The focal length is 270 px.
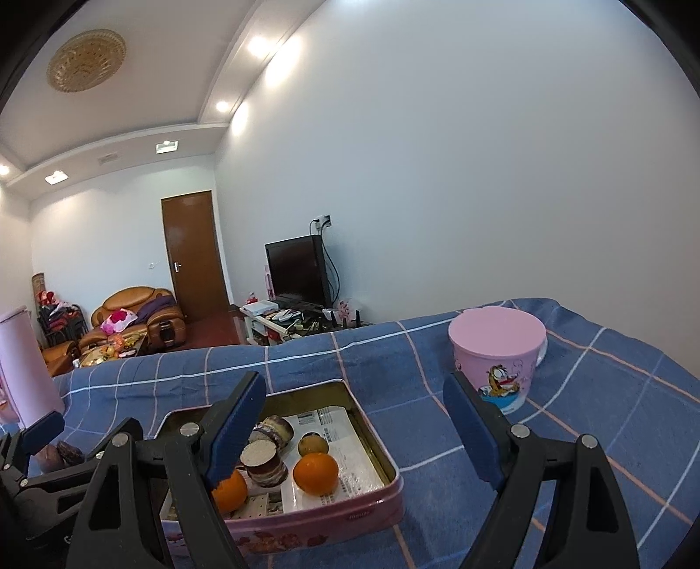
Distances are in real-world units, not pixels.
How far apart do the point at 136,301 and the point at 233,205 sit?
1911 millimetres

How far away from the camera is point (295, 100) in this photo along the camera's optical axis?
1585 mm

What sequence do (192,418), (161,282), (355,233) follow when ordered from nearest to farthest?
(192,418) → (355,233) → (161,282)

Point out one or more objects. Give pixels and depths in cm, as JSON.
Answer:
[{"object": "pink lidded cup", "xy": [499, 355], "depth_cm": 20.0}]

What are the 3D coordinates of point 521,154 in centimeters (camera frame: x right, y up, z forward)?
(57.6, 50.1, 68.3)

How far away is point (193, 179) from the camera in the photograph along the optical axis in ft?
11.599

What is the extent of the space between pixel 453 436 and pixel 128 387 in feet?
1.422

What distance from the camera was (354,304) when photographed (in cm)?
160.6

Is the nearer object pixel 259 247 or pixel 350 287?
pixel 350 287

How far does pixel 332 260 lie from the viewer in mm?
1678

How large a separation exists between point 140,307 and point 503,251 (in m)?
3.921

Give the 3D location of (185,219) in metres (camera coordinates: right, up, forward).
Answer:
(-2.677, 1.303, 3.550)

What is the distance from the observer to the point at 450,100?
80.3 centimetres

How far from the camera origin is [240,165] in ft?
8.777

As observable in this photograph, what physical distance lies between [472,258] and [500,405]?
86.2 cm

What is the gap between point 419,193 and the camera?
108.4cm

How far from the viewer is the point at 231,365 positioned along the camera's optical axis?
1.026ft

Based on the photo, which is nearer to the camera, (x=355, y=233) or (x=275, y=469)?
(x=275, y=469)
